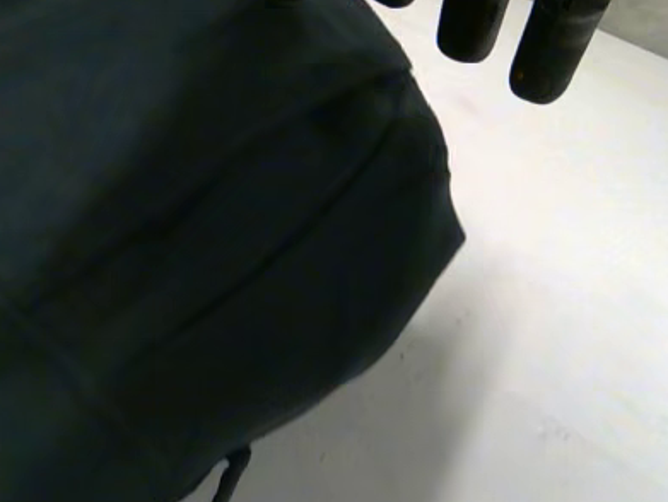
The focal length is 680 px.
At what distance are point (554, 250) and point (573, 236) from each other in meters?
0.020

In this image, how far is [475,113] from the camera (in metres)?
0.389

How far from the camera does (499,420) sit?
206mm

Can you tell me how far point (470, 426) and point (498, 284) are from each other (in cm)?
7.5

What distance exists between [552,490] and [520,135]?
232mm

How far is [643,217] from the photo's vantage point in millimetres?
347

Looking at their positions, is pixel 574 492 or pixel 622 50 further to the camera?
pixel 622 50

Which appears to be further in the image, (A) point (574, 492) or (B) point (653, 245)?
(B) point (653, 245)

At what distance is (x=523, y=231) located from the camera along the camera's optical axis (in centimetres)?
29.8

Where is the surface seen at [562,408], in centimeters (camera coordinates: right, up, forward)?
(7.1, -5.0, 22.0)

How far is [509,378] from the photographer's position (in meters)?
0.222

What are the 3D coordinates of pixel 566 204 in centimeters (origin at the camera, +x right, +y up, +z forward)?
(10.9, 2.2, 33.2)

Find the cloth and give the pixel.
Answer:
[164,274]

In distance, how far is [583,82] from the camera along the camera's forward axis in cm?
49.9

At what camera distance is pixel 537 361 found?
0.234m

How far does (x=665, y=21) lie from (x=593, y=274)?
45.8 centimetres

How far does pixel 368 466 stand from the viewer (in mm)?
178

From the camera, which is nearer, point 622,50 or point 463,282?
point 463,282
